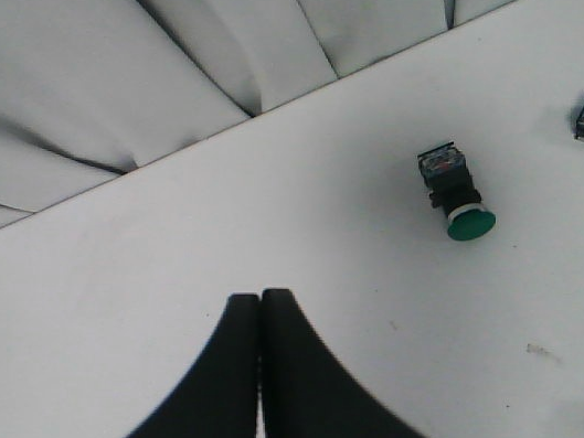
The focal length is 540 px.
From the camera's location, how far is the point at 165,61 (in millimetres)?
447

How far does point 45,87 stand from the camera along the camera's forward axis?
0.435 meters

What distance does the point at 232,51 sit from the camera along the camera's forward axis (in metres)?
0.472

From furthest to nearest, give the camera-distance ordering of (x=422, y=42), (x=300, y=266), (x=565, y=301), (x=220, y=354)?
1. (x=422, y=42)
2. (x=300, y=266)
3. (x=565, y=301)
4. (x=220, y=354)

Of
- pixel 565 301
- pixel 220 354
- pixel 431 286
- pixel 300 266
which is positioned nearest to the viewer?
pixel 220 354

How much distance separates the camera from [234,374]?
0.080 metres

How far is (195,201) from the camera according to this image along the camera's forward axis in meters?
0.564

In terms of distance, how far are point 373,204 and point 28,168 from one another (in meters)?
0.343

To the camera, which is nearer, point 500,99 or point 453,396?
point 453,396

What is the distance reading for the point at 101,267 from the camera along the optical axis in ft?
1.891

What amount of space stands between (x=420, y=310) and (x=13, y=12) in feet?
1.237

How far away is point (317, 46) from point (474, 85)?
5.94 inches

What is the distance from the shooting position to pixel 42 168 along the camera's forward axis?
543mm

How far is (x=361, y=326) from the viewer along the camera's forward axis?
467mm

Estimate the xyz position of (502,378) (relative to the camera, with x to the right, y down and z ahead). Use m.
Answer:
(0.156, 0.118, 0.420)

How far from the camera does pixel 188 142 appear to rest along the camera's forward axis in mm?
589

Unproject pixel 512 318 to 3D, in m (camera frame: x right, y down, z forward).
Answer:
(0.169, 0.075, 0.431)

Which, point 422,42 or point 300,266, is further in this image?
point 422,42

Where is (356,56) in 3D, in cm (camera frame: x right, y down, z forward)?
(6.5, -16.4, 54.2)

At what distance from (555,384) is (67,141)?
1.526 ft

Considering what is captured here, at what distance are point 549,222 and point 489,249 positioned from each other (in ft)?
0.166

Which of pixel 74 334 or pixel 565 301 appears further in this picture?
pixel 74 334

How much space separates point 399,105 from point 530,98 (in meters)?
0.114
